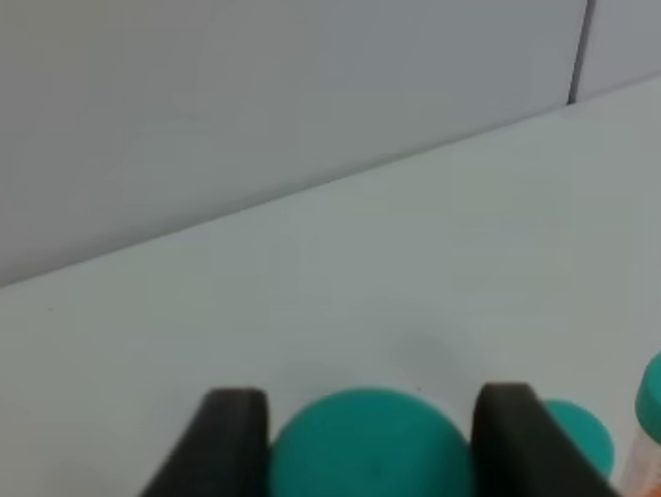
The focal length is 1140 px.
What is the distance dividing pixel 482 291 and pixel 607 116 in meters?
0.130

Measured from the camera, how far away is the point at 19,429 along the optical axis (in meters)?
0.371

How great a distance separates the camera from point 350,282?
1.394 ft

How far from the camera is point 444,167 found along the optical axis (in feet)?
1.561

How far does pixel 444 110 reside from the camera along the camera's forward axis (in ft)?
1.561

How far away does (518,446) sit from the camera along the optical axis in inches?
3.91

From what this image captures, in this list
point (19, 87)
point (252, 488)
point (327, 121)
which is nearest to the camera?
point (252, 488)

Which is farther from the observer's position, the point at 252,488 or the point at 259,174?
the point at 259,174

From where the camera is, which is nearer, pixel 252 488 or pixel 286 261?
pixel 252 488

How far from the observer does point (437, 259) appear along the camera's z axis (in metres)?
0.436

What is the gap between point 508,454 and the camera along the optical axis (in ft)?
0.326

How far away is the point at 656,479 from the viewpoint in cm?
25.1

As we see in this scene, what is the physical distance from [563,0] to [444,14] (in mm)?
61

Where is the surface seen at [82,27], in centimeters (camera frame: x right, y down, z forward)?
(-7.9, -7.0, 36.3)

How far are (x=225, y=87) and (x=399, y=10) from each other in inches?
2.86

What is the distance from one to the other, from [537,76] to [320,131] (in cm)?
10.6

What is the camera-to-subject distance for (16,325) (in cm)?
40.2

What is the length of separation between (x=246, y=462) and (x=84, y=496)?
0.269m

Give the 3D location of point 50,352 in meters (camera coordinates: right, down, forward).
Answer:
(-0.095, 0.035, 0.395)

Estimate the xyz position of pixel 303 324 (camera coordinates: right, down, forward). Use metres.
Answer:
(-0.010, 0.027, 0.409)

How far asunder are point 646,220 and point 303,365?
0.159 meters

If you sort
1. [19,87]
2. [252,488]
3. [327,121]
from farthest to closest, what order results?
1. [327,121]
2. [19,87]
3. [252,488]
